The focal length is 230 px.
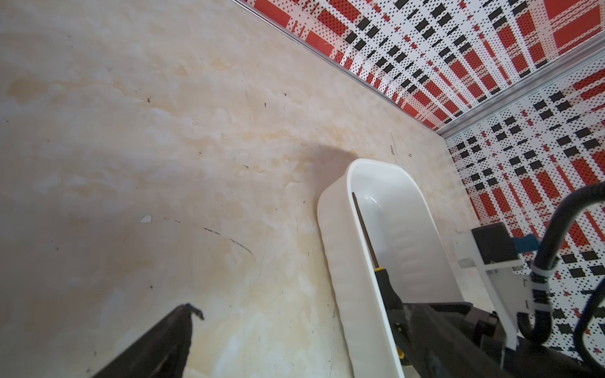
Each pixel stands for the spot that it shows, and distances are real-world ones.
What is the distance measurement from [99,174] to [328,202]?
19.7 centimetres

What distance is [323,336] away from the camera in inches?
8.64

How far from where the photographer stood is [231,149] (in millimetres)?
236

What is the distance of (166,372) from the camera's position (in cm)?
8.0

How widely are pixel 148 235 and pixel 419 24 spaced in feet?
1.949

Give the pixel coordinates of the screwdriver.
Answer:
(363, 231)

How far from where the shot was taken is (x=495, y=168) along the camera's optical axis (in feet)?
2.284

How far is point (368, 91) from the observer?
52.5cm

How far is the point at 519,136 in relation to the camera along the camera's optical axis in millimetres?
662

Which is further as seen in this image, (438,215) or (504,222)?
(504,222)

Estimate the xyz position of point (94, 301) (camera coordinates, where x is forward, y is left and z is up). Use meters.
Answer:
(0.134, 0.124, -0.063)

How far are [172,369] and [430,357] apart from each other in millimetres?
92

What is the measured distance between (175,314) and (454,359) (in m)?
0.094

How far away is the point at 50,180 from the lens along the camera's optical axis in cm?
14.2

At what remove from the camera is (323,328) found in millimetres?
223

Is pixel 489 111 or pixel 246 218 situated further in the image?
pixel 489 111

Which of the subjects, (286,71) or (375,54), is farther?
(375,54)

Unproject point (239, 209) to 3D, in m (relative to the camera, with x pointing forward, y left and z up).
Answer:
(0.216, 0.060, -0.018)
